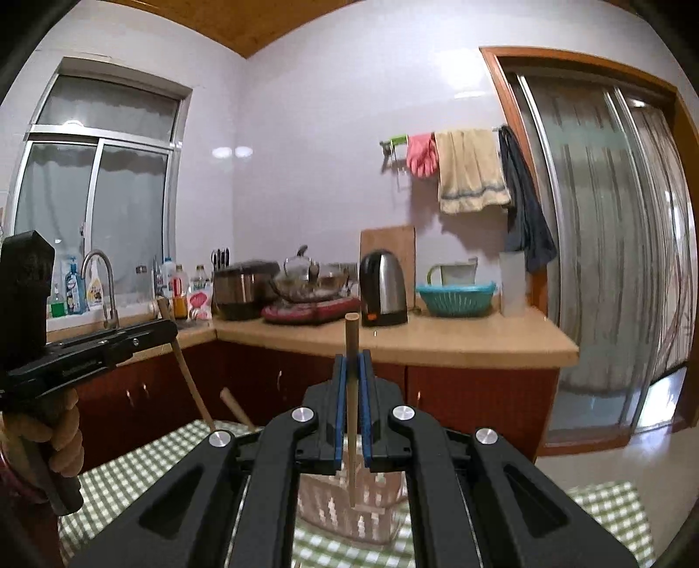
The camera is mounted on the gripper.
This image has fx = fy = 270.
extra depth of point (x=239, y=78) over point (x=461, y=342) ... 92.9 centimeters.
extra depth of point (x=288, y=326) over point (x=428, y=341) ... 28.1 centimeters.
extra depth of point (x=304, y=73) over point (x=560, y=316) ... 35.1 centimeters.
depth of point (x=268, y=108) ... 144.2 centimeters.
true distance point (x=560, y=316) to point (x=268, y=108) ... 209.9 centimeters.
